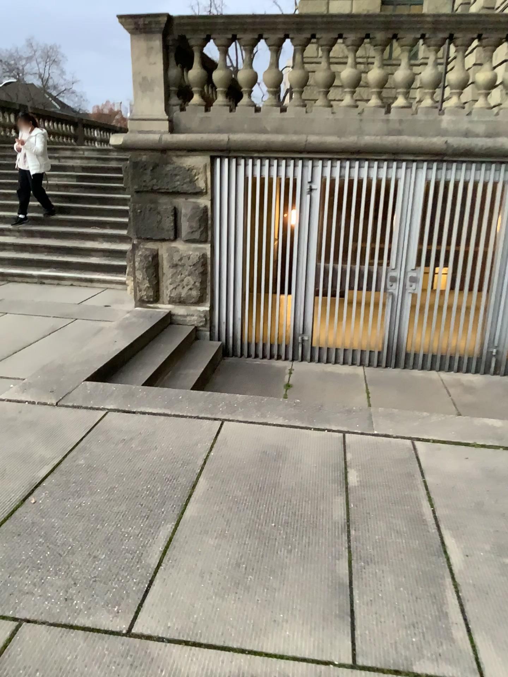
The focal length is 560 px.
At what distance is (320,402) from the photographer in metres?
3.85

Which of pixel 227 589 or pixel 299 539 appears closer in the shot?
pixel 227 589

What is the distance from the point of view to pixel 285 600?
204 centimetres

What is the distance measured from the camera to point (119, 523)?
2.43 m

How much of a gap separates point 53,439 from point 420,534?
201 centimetres

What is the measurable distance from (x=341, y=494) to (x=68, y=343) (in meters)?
2.96

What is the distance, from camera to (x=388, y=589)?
2.11m

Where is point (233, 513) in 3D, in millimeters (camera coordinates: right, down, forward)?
(-91, 826, 2549)

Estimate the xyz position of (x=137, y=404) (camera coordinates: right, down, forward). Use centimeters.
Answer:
(-75, 48, 367)

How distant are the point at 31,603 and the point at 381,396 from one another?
8.93 ft

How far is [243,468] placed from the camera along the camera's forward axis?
2949mm

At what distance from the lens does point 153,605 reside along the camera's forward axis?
1978 millimetres

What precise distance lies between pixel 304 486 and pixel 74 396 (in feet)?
5.81

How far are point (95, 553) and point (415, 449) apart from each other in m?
1.83

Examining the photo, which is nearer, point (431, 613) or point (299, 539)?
point (431, 613)

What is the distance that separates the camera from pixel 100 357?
14.9 feet

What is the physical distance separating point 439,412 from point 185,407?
1.68 m

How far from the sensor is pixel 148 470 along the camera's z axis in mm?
2873

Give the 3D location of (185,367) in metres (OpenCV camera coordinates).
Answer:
(-0.58, 0.32, 4.85)

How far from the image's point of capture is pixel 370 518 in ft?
8.35
